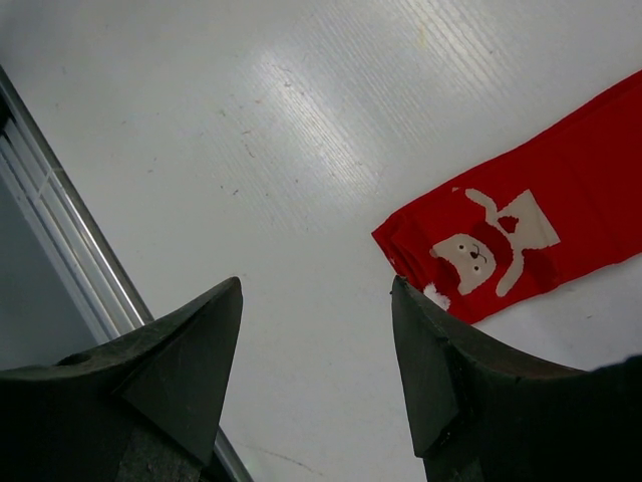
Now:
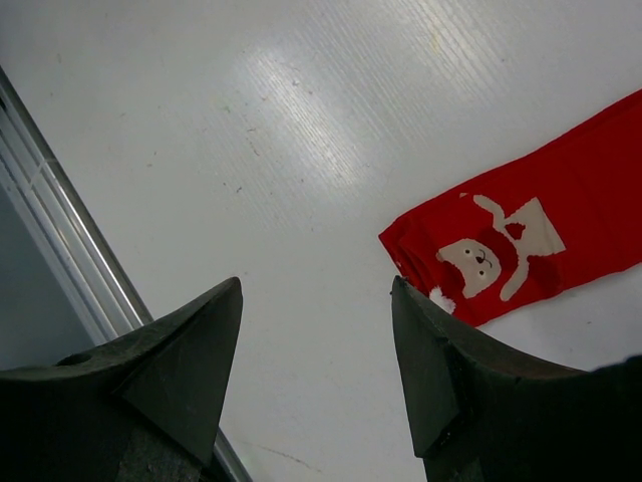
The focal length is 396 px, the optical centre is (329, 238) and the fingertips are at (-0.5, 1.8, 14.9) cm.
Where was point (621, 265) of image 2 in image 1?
[618, 256]
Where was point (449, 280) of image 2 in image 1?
[443, 277]
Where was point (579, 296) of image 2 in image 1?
[576, 290]
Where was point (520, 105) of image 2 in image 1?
[510, 97]
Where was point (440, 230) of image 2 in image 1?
[434, 226]
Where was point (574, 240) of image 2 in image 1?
[568, 232]
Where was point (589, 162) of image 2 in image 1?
[581, 151]
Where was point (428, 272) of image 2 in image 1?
[422, 268]
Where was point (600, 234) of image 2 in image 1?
[595, 225]
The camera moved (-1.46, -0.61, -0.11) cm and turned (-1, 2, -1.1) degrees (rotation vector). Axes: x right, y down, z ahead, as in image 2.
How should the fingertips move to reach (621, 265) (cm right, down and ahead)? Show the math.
Match in image 1: (618, 256)
Lens distortion: small
Corrected for the turn = (618, 256) rotated by (1, -2, 1.1) degrees = (597, 254)
Shift in x = 597 − 621 = -24 px
Pixels from centre = 597 − 329 = 268 px
Depth = (focal length × move right − pixels from centre × move ahead) ÷ shift = (396 × (-1.46) − 268 × (-0.11)) ÷ (-24) = (-578.16 − (-29.48)) ÷ (-24) = -548.68 ÷ (-24) = 22.9 cm
Right of the camera ≈ 17.2 cm
Down from the camera ≈ 1.6 cm
From the fingertips = (right, down, depth) − fingertips = (17.2, 1.6, 22.9) − (-0.5, 1.8, 14.9) = (17.7, -0.2, 8.0) cm
Would closing now pinch that exact spot? no
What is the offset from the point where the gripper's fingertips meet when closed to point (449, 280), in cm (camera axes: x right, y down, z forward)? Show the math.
Match in image 1: (443, 277)
Lens distortion: small
Corrected for the turn = (443, 277) rotated by (1, -2, 1.1) degrees = (427, 272)
Shift in x = 427 − 449 = -22 px
Pixels from centre = 427 − 329 = 98 px
Depth = (focal length × move right − pixels from centre × move ahead) ÷ shift = (396 × (-1.46) − 98 × (-0.11)) ÷ (-22) = (-578.16 − (-10.78)) ÷ (-22) = -567.38 ÷ (-22) = 25.8 cm
Right of the camera = (x − centre x) × depth ÷ focal length = (449 − 329) × 25.8 ÷ 396 = 7.8 cm
Down from the camera = (y − centre y) × depth ÷ focal length = (280 − 238) × 25.8 ÷ 396 = 2.7 cm
From the fingertips = (right, down, depth) − fingertips = (7.8, 2.7, 25.8) − (-0.5, 1.8, 14.9) = (8.3, 0.9, 10.9) cm
Would closing now pinch that exact spot? no
